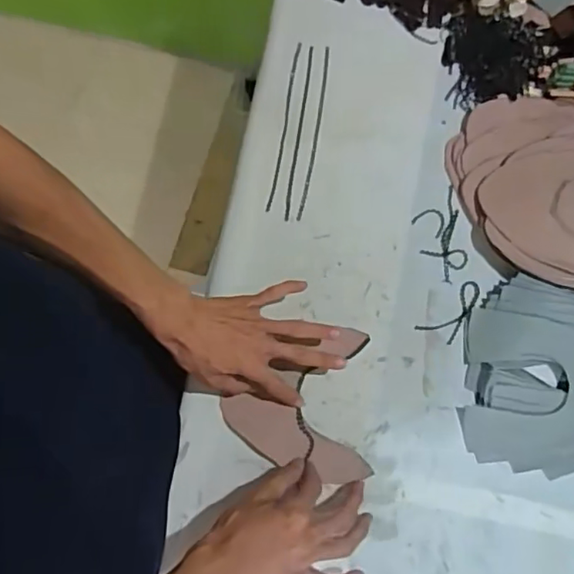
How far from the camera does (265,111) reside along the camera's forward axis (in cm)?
70.1

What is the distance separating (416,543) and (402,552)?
0.017 m

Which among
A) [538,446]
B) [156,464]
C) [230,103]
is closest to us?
[156,464]

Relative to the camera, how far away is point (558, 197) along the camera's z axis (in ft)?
2.141

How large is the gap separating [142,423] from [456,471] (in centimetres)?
34.3

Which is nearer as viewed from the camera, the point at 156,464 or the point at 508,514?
the point at 156,464

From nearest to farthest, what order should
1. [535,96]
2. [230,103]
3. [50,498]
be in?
[50,498] < [535,96] < [230,103]

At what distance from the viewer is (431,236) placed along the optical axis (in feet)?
2.217

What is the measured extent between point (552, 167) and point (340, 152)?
0.834 ft

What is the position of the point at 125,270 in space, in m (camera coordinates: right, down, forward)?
(-0.134, -0.014, 0.472)

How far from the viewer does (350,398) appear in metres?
0.634

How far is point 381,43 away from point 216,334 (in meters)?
0.455

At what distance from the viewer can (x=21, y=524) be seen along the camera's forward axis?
31.0 centimetres

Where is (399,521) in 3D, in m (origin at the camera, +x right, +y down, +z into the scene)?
(0.120, 0.251, 0.609)

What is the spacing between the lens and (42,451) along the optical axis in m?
0.338

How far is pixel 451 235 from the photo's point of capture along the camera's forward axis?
67.4 centimetres

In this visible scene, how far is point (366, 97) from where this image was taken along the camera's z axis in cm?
72.7

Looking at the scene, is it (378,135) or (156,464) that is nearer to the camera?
(156,464)

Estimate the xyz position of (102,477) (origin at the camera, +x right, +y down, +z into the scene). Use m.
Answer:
(-0.133, 0.137, 0.413)

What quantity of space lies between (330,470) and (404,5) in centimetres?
59.6

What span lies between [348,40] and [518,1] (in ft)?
0.748

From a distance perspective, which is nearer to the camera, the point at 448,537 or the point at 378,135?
the point at 448,537

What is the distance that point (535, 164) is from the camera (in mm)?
671
